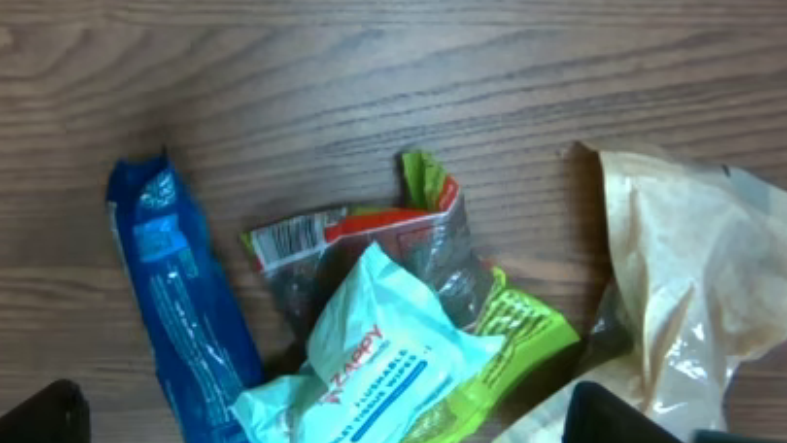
**Question:** As the camera sees it, on which side, left or right, is the pale green wipes pack free to be touched without a sideways swipe also catching the blue packet at (x=208, y=366)?
A. right B. left
**Answer:** A. right

**Question:** If a sideways scanning beam hits the green packet at (x=515, y=317) after the pale green wipes pack, is it travelling toward the right or left?
A. right B. left
**Answer:** A. right

**Question:** Reading the picture downward from its upper edge, which comes last, the barcode or the green packet at (x=515, y=317)?
A. the barcode B. the green packet
**Answer:** B. the green packet

**Question:** If a scanner swept across the photo starting from its left edge, which would it reach first, the green packet at (x=515, y=317) or the barcode?
A. the green packet B. the barcode
**Answer:** B. the barcode

**Question:** Using the usual image convention with the origin at the top-left corner, which has a smaller row index: the barcode or the green packet at (x=515, y=317)?
A. the green packet B. the barcode
**Answer:** B. the barcode

